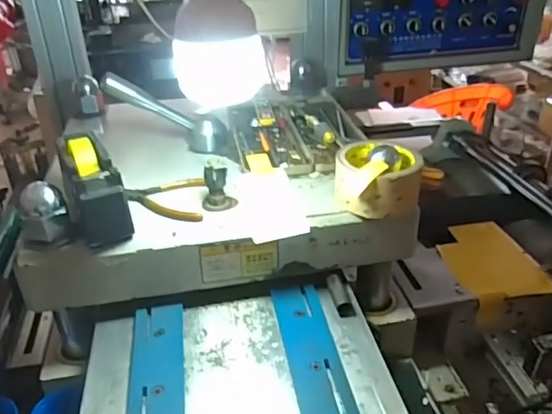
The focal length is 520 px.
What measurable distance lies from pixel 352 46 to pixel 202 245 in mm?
614

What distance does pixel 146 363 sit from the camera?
1.680 feet

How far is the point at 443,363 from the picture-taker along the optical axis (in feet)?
2.32

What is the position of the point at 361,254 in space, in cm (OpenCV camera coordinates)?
(9.8, 5.4, 59.7)

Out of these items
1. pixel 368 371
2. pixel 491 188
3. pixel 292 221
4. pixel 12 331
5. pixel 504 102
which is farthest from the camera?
pixel 504 102

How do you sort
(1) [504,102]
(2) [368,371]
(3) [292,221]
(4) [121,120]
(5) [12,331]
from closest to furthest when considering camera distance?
1. (2) [368,371]
2. (3) [292,221]
3. (5) [12,331]
4. (4) [121,120]
5. (1) [504,102]

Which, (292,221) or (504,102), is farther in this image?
(504,102)

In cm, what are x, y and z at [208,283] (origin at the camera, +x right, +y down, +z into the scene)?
(-7.5, 8.6, 57.9)

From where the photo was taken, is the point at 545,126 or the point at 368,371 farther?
the point at 545,126

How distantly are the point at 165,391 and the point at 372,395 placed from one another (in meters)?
0.19

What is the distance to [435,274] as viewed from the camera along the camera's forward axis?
71.9cm

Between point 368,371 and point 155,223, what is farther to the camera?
point 155,223

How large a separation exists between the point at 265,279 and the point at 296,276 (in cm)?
4.0

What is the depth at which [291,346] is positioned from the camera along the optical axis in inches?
20.55

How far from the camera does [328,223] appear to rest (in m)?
0.57

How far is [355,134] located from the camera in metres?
0.73

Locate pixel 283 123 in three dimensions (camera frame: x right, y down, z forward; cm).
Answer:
(1.2, -12.2, 76.5)

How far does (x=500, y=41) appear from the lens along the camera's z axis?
3.490 ft

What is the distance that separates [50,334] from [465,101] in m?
2.10

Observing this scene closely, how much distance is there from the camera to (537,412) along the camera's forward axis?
61.8 cm

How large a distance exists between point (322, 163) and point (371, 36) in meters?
0.40

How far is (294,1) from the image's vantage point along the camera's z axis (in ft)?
3.08

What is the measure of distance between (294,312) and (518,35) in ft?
2.74
